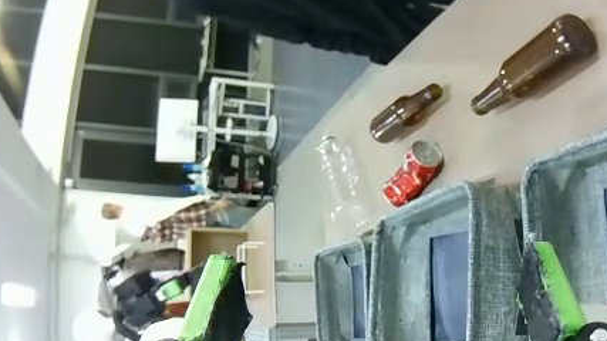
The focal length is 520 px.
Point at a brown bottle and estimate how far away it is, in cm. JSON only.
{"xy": [566, 44], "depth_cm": 49.7}
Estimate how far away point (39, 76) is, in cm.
477.0
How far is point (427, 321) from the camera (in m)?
0.750
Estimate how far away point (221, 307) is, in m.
0.123
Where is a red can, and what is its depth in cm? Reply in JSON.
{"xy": [424, 159], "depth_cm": 78.5}
